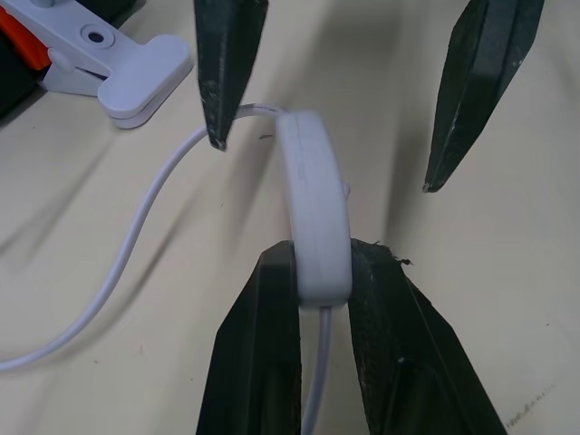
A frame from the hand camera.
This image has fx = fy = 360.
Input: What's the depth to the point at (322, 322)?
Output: Approx. 91mm.
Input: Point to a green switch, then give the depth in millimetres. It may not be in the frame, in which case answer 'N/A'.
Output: N/A
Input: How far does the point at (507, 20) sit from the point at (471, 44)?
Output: Approx. 8mm.
